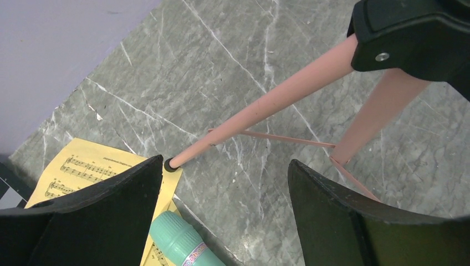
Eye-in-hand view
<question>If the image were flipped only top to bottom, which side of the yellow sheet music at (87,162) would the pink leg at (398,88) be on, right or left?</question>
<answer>right</answer>
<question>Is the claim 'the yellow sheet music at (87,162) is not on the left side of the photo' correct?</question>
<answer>no</answer>
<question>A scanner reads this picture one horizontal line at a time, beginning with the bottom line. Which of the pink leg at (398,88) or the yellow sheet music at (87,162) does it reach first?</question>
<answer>the yellow sheet music</answer>
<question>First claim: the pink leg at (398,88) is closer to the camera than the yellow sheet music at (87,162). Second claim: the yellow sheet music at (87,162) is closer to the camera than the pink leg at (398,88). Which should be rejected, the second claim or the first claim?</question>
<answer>the second claim</answer>
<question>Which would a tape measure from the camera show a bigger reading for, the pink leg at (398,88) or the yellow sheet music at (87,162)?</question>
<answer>the yellow sheet music</answer>
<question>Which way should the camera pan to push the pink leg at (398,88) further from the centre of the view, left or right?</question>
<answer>left</answer>
